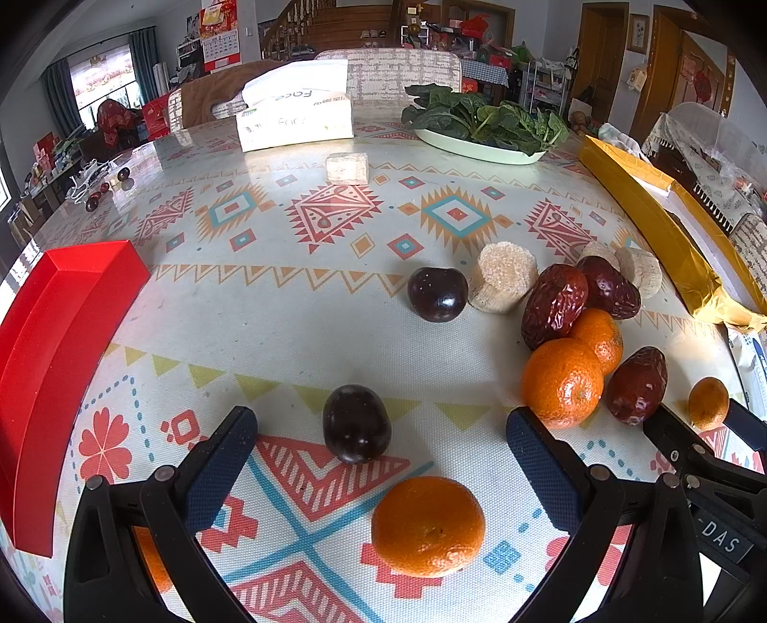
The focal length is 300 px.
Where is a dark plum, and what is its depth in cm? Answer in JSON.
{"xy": [355, 420], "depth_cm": 9.2}
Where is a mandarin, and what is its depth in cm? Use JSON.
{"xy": [595, 327], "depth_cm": 10.7}
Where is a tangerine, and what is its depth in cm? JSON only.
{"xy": [427, 526], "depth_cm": 6.6}
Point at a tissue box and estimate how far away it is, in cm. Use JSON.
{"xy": [307, 115], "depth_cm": 26.7}
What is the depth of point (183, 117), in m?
0.60
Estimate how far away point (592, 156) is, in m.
0.28
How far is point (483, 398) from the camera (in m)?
0.12
